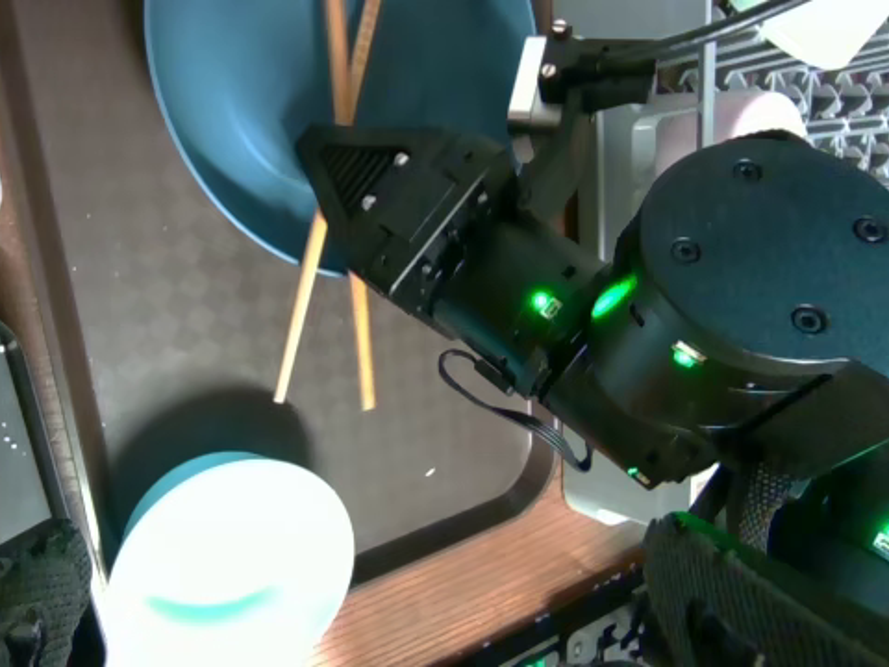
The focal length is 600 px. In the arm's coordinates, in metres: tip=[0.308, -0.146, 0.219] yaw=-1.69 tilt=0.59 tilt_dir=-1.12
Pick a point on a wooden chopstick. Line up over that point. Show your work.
Wooden chopstick: at (347, 76)
Spot straight below the gripper: (130, 339)
Error right in the picture ≈ 0.103 m
Error up in the picture ≈ 0.129 m
Picture right, in the arm's axes = (cos(yaw), sin(yaw)) = (cos(-1.69), sin(-1.69)) = (-0.119, -0.993)
Picture up, in the arm's axes = (-sin(yaw), cos(yaw)) = (0.993, -0.119)
Move = error right * picture right + error up * picture up = 0.103 * (-0.119, -0.993) + 0.129 * (0.993, -0.119) = (0.116, -0.118) m
Goal = tip + move = (0.308, -0.146) + (0.116, -0.118) = (0.424, -0.264) m
Distance to move = sqrt(0.116^2 + (-0.118)^2) = 0.165 m
Already lined up (within 0.02 m)? 0.165 >= 0.02, so no
